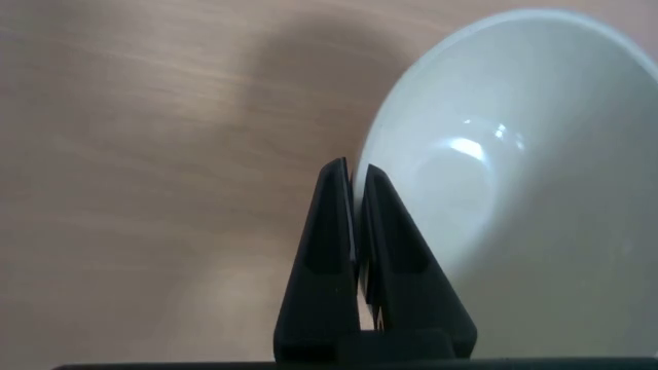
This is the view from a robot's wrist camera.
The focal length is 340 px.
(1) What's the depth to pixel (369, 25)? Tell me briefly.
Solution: Estimated at 21.2 cm.
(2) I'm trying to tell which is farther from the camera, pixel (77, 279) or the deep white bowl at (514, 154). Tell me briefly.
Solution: The deep white bowl at (514, 154) is the more distant one.
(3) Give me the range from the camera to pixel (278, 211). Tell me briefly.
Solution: Around 15.1 cm.
